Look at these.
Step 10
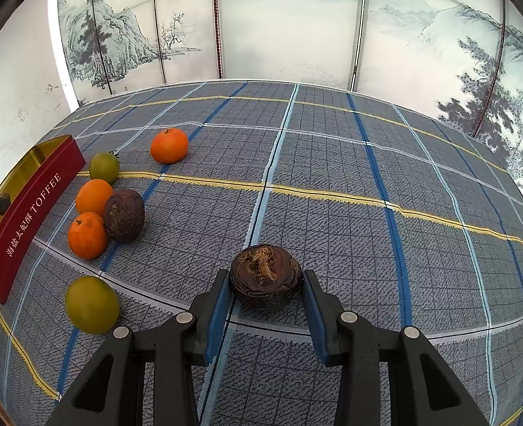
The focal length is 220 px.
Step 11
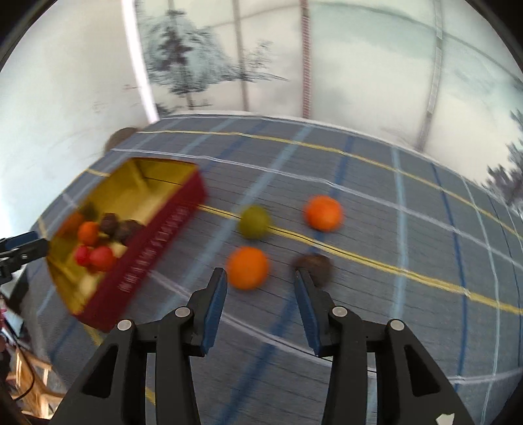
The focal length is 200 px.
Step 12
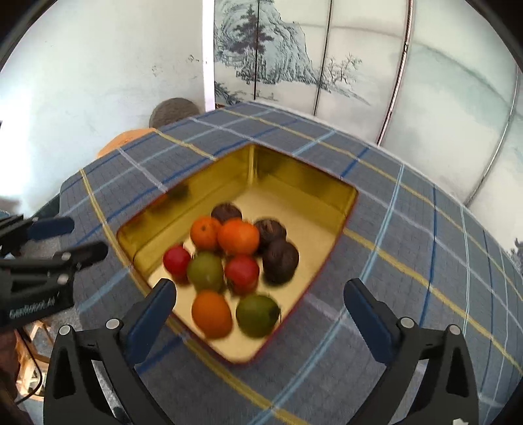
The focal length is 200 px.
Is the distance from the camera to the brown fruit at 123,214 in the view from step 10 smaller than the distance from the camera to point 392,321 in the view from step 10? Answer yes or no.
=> No.
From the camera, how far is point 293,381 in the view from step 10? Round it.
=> ~9 centimeters.
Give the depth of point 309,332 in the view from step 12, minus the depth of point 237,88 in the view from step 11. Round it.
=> -83 centimeters.
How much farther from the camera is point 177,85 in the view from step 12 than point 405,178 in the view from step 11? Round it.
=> 100 centimeters.
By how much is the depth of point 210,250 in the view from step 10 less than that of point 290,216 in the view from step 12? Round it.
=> 12 centimeters.
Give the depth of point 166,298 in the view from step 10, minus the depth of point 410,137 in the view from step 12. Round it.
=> -47 centimeters.
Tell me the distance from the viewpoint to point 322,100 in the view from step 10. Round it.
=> ~33 centimeters.
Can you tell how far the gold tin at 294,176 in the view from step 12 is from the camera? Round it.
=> ~28 centimeters.
